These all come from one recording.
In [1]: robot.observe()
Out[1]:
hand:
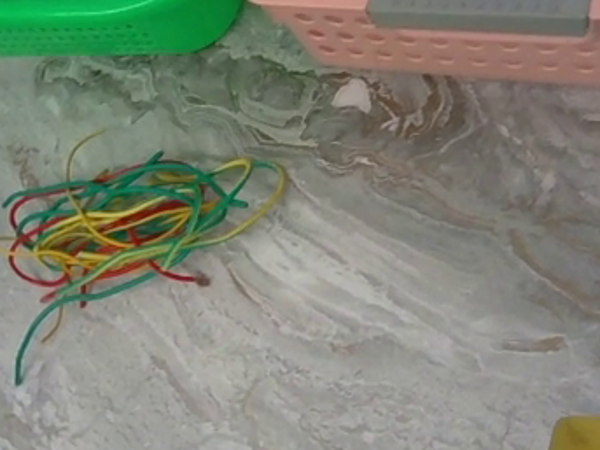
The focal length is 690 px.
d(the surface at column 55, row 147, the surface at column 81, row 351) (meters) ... 0.13
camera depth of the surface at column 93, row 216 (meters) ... 0.34
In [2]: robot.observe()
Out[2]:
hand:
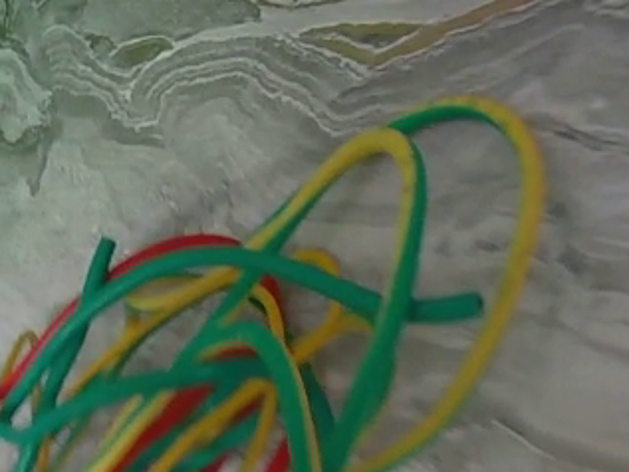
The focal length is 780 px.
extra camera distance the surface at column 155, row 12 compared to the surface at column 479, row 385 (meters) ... 0.04
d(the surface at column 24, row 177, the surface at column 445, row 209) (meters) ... 0.10
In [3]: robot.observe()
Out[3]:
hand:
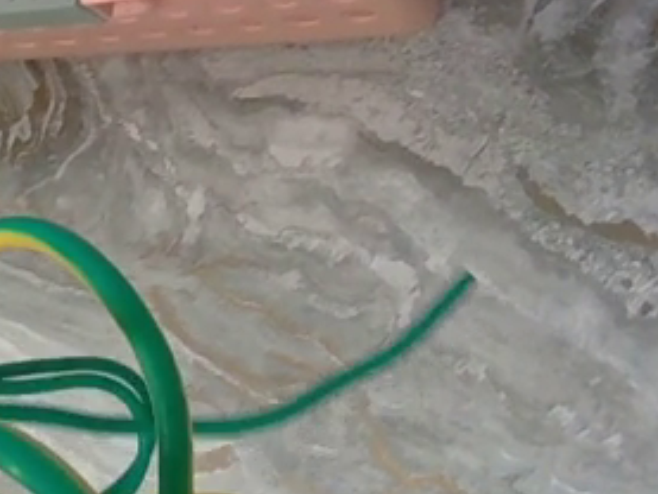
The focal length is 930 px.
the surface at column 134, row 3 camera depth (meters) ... 0.19
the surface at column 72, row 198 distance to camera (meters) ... 0.28
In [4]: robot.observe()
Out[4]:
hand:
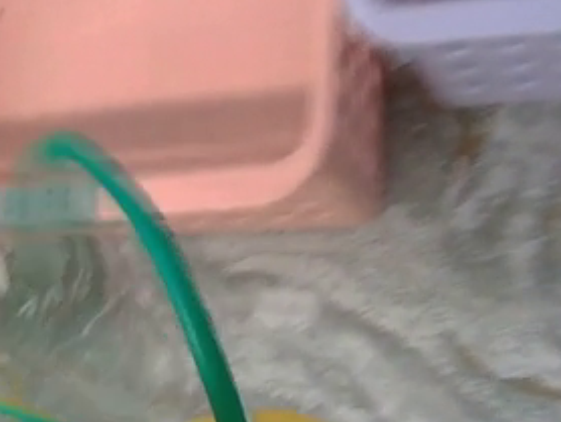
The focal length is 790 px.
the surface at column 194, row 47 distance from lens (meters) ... 0.31
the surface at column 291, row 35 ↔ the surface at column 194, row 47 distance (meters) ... 0.04
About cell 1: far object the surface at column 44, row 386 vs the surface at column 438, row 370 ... surface at column 44, row 386
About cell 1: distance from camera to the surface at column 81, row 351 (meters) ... 0.36
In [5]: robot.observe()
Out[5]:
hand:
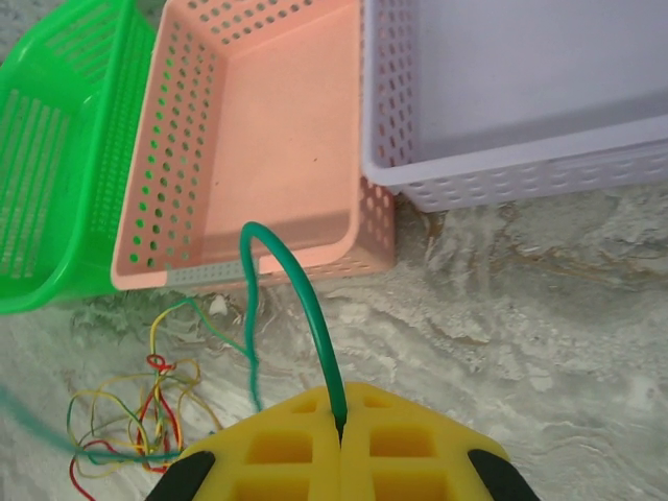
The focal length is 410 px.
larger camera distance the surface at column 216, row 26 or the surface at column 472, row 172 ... surface at column 216, row 26
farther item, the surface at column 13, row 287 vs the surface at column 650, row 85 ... surface at column 13, row 287
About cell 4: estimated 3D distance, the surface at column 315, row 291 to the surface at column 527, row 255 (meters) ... 0.07
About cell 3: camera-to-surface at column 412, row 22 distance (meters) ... 0.24
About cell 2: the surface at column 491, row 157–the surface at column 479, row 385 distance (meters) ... 0.03
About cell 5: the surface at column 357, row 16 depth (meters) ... 0.26
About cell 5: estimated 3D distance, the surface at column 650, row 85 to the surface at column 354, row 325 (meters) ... 0.24
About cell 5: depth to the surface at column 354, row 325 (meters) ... 0.29
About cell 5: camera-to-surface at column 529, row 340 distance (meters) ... 0.24
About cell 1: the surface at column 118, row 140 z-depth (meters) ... 0.40
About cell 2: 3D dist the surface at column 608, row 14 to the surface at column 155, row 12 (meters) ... 0.08
